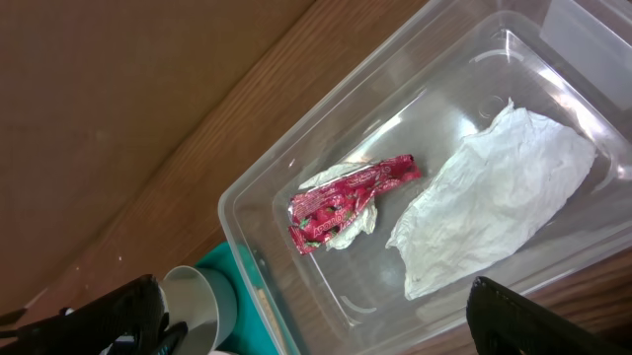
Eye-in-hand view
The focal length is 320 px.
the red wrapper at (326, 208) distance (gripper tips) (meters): 0.220
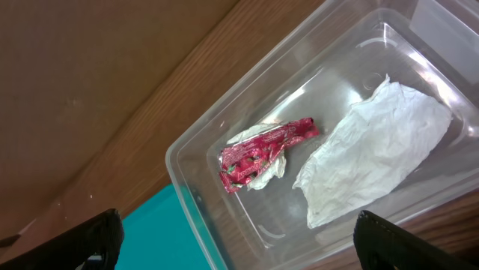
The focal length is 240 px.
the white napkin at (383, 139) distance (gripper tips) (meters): 0.238
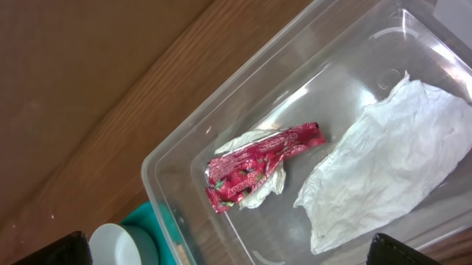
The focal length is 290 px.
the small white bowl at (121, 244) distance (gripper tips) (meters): 0.422
